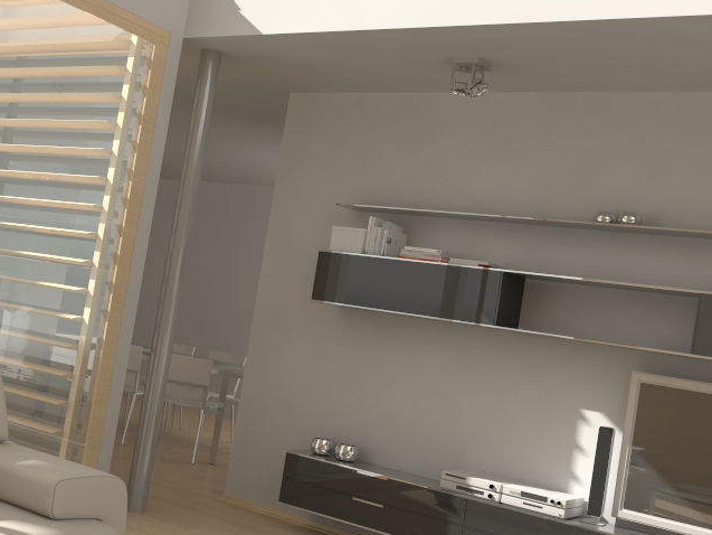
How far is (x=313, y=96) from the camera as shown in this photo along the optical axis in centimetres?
645

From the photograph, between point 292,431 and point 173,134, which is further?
point 173,134

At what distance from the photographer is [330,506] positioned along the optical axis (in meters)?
5.60

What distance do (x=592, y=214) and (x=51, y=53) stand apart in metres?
2.91

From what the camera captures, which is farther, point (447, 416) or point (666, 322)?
point (447, 416)

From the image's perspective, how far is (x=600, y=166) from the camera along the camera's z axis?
5346mm

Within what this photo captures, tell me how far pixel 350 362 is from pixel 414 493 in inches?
39.3

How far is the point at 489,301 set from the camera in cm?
526

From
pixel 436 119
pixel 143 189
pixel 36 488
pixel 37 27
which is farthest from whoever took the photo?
pixel 436 119

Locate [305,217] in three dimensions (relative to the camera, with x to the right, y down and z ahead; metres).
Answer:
(-0.32, -0.32, 6.35)

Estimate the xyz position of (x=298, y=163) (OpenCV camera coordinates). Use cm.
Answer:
(-37, -67, 644)

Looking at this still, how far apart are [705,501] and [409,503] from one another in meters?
1.51

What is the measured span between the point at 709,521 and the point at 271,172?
21.6ft

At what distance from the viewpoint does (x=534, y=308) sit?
5432 millimetres

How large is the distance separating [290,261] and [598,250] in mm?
2024

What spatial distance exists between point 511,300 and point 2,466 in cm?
285

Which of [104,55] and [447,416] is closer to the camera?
[104,55]

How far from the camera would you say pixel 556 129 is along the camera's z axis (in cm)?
551

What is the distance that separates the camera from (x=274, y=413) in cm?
627

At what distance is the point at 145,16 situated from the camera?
17.6 feet

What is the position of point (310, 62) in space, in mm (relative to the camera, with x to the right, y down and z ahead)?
(-265, -1181, 5713)

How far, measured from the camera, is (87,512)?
3.45 m

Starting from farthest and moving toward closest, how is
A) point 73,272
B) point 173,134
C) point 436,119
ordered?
point 173,134 > point 436,119 > point 73,272
